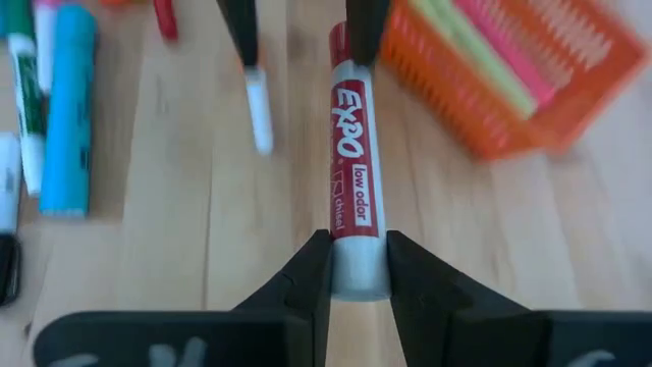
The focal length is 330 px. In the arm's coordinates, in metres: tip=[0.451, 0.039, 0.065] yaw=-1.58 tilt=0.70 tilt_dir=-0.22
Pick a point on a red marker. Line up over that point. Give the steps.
Red marker: at (351, 153)
Spot straight below the gripper: (358, 241)
Offset right in the image ≈ -0.004 m
Offset up in the image ≈ 0.027 m
Image right, in the arm's axes = (cos(yaw), sin(yaw)) = (cos(-1.58), sin(-1.58)) = (-0.009, -1.000)
Image up, in the arm's axes = (-sin(yaw), cos(yaw)) = (1.000, -0.009)
Move = offset right × image right + offset up × image up = -0.004 × (-0.009, -1.000) + 0.027 × (1.000, -0.009) = (0.027, 0.004) m
Goal = tip + move = (0.451, 0.039) + (0.027, 0.004) = (0.478, 0.043) m
Distance to move = √(0.027² + 0.004²) = 0.027 m
Lined up before moving (within 0.02 m)? 0.027 ≥ 0.02, so no
